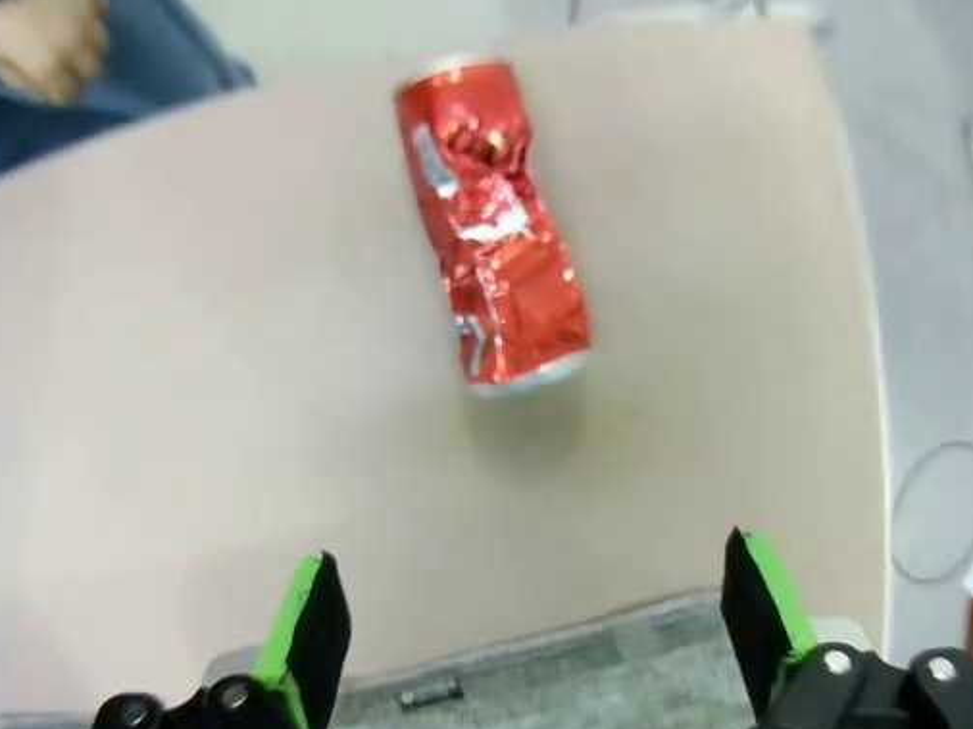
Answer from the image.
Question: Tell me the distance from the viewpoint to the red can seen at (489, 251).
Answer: 25.5 cm

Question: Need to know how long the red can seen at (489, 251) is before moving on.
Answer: 12.4 cm

